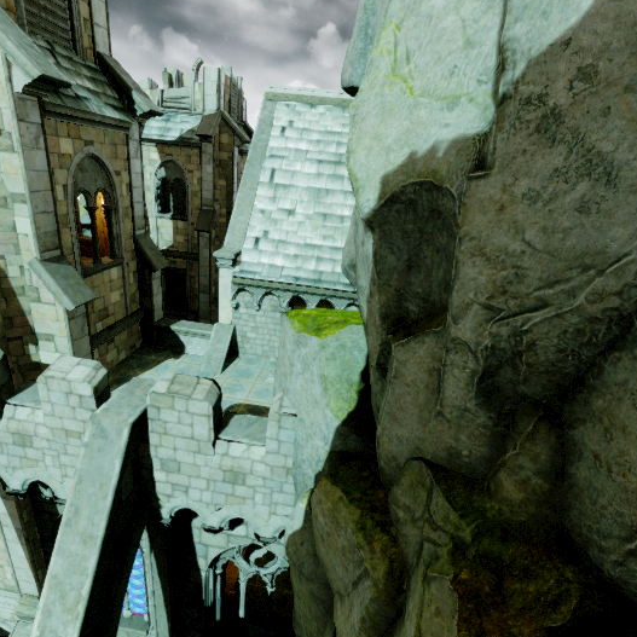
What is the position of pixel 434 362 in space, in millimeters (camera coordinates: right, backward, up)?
(1324, -4449, -507)

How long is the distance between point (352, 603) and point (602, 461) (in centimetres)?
377

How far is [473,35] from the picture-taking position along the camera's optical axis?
4000 mm

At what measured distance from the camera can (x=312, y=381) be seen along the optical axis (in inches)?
263

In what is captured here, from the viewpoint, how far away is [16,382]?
9669mm

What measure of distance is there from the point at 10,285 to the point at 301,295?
25.8ft

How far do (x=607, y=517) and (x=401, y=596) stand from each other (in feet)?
8.52

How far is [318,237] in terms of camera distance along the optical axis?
45.0 ft

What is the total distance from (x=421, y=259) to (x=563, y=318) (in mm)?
1877

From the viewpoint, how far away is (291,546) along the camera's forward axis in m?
6.57

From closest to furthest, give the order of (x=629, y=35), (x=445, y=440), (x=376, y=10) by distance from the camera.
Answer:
(x=629, y=35) → (x=445, y=440) → (x=376, y=10)

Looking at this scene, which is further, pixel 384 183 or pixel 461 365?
pixel 384 183

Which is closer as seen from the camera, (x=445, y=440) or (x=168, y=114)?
(x=445, y=440)

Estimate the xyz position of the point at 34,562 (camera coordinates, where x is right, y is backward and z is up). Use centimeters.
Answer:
(-844, -1092, -727)

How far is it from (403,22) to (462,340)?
3.95 metres

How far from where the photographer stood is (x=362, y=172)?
4.88 meters

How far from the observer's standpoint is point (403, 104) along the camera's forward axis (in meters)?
4.57

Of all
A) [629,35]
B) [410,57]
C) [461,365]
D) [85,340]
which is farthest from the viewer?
[85,340]

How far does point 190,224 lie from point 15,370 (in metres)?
14.5

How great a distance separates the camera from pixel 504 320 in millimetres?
3525

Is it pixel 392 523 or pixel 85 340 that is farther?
pixel 85 340

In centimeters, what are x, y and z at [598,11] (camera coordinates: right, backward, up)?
(184, -270, 201)

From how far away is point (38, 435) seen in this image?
319 inches
